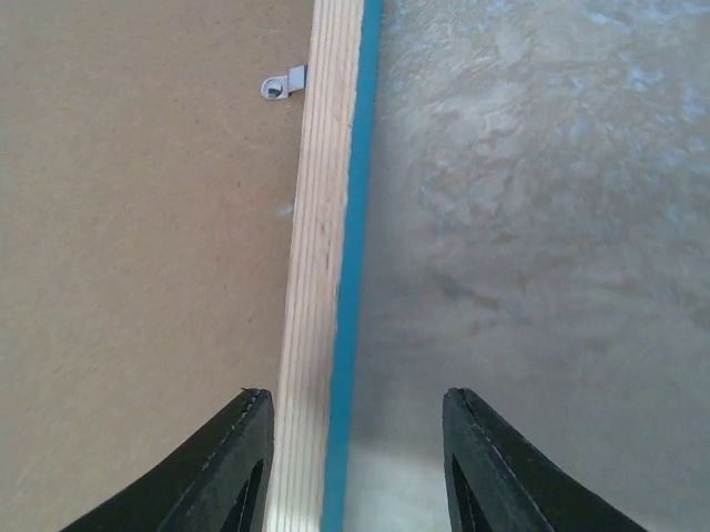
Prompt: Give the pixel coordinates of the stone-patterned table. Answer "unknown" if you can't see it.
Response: (533,222)

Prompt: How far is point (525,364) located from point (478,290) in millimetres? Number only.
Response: 23

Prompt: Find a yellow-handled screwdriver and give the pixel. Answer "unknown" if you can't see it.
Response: unknown

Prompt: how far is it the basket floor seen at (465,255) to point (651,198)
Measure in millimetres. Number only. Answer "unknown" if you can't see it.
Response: unknown

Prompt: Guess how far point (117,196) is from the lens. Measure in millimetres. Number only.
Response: 154

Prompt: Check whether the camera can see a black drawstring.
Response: No.

